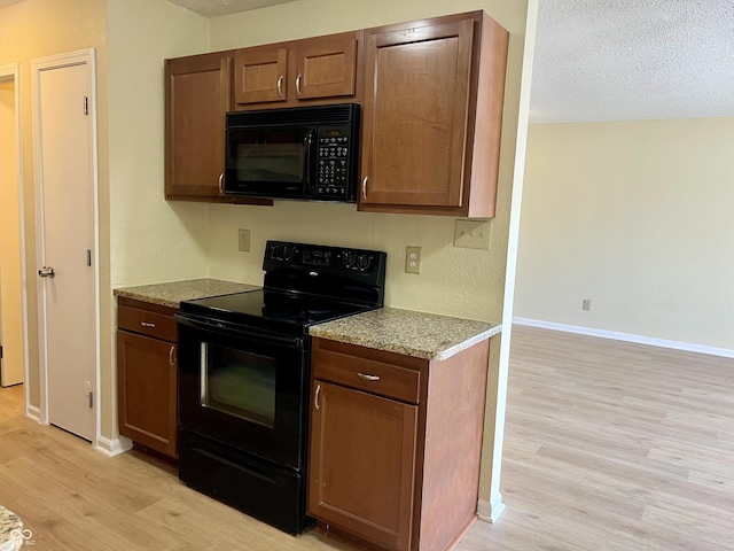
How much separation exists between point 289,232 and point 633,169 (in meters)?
4.38

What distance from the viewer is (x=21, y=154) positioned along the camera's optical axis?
304 cm

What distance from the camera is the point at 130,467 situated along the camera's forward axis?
8.89ft

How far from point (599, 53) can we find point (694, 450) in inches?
98.2

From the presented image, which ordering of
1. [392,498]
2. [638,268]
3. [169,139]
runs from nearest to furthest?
1. [392,498]
2. [169,139]
3. [638,268]

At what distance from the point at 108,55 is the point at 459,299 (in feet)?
6.70

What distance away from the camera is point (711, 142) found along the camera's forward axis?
530 cm

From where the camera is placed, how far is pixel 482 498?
2.39m

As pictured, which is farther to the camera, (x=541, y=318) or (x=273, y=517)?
(x=541, y=318)

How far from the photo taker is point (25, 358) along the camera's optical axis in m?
3.22

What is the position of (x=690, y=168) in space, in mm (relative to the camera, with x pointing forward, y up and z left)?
(5402, 1079, -3260)

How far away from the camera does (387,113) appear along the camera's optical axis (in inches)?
84.6

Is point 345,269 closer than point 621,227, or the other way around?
point 345,269

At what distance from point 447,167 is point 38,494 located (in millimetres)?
2321

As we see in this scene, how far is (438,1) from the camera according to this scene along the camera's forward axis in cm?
231

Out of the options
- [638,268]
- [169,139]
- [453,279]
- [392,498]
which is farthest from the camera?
[638,268]

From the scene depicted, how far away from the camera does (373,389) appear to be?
1.95 metres

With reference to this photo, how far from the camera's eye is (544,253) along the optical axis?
250 inches

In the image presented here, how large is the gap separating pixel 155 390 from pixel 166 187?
108 cm

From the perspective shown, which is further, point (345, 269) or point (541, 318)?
point (541, 318)

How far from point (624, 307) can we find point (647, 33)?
359 cm

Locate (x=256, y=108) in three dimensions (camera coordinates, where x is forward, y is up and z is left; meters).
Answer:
(2.52, 0.78, 0.52)

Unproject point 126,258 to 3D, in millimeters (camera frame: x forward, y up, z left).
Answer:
(2789, 86, 1248)
